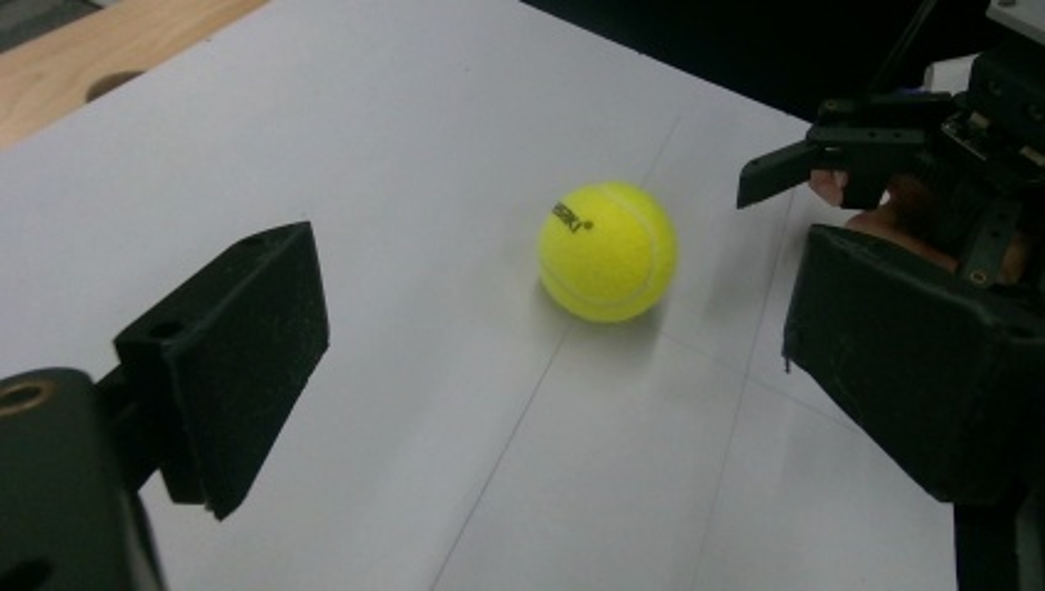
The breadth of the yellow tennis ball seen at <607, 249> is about 0.06 m.
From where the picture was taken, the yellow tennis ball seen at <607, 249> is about 0.23 m away.
